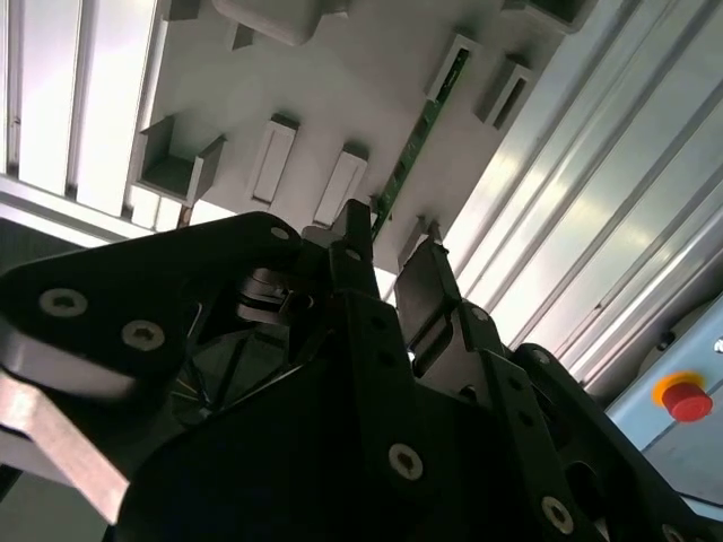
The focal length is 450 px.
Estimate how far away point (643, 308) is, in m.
0.35
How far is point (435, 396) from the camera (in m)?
0.09
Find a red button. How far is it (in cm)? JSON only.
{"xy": [686, 401], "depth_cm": 31.9}
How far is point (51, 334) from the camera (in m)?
0.06
